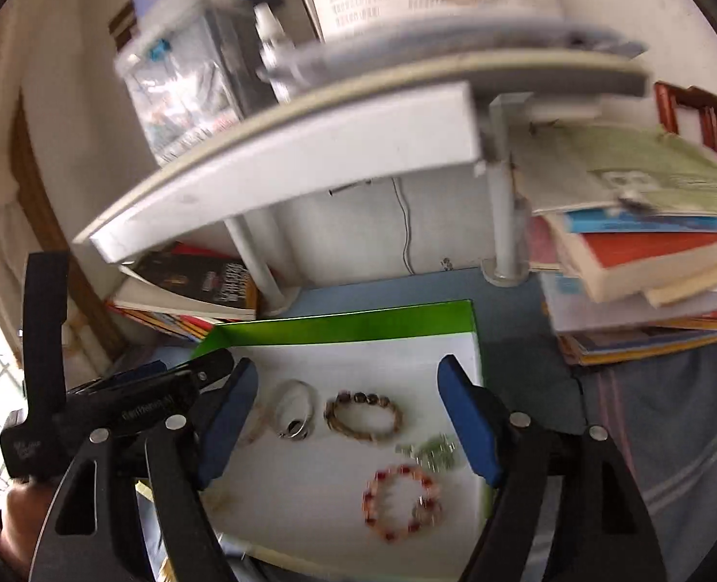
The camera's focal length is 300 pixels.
(1) Estimate the camera's range to the surface at <496, 249>.
Solution: 33.9 cm
(2) Can you tell me whether the surface at <498, 107> or the surface at <516, 120> is closer to the camera?
Solution: The surface at <498, 107>
(3) I wonder if the surface at <392, 39> is further away from the camera than the surface at <285, 281>. True or false?
Solution: False
(4) What's the depth to the surface at <490, 283>?
Solution: 35.4 cm
